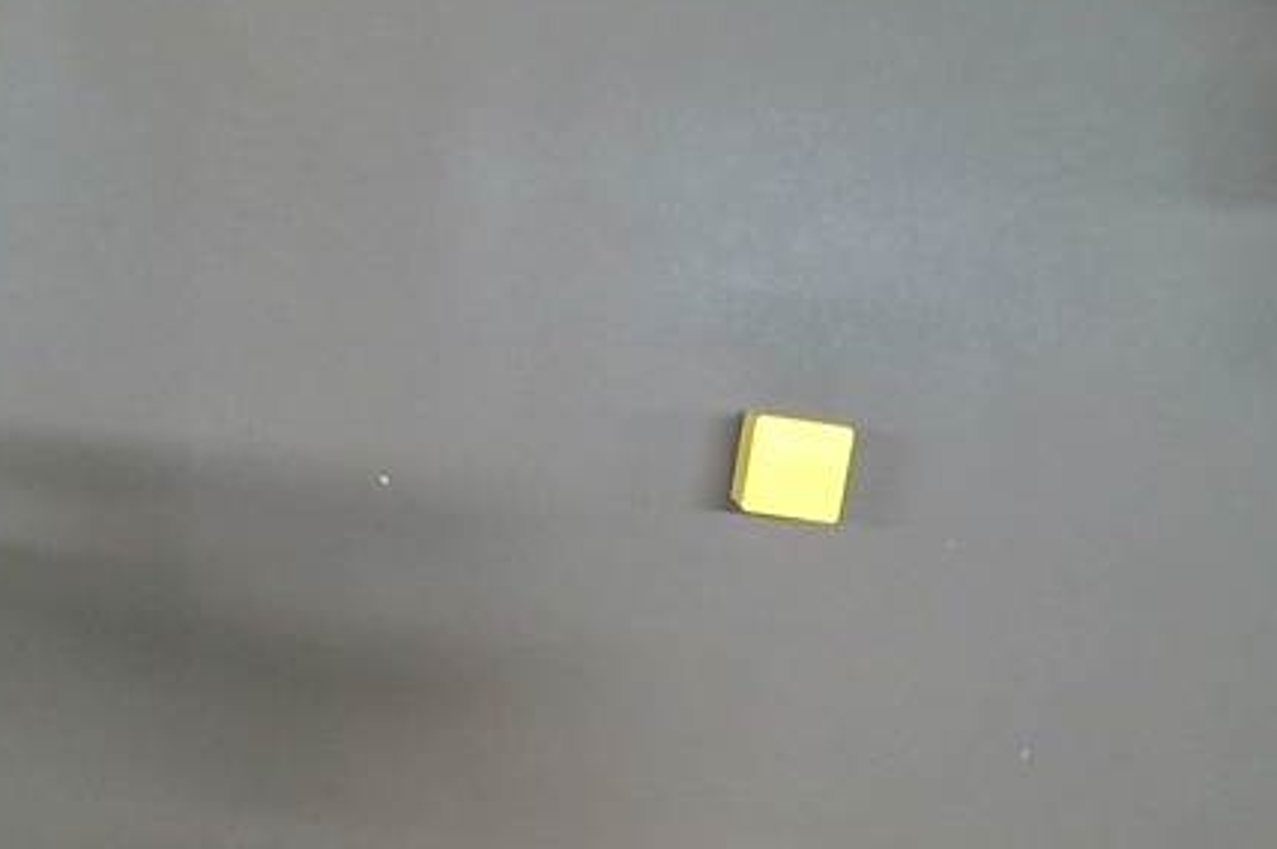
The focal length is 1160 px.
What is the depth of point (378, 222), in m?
0.62
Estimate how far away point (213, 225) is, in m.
0.62
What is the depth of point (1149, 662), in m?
0.64
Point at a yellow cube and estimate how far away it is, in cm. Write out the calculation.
Location: (791, 461)
Edge pixels: (736, 460), (848, 476)
Size in the image = sqrt((848 - 736)^2 + (476 - 460)^2) = 113 px
Real size ≈ 5.7 cm
Distance = focal length * real size / size in the image = 1160 * 5.7 / 113 = 58.5 cm
